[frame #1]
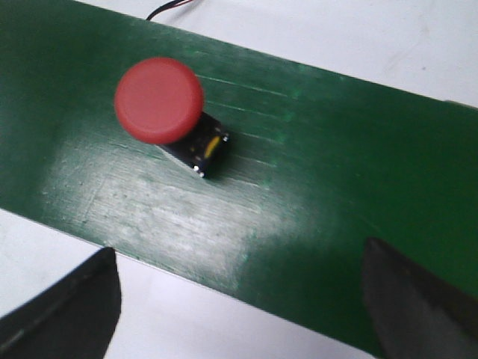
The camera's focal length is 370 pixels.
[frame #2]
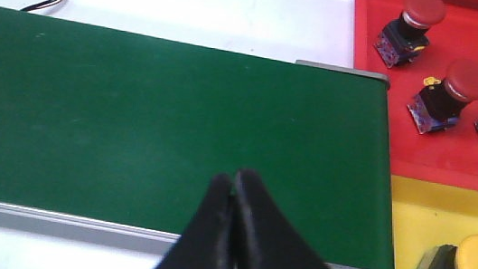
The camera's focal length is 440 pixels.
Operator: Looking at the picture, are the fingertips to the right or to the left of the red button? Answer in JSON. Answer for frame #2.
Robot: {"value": "left"}
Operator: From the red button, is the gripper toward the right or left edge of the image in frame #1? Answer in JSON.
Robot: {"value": "right"}
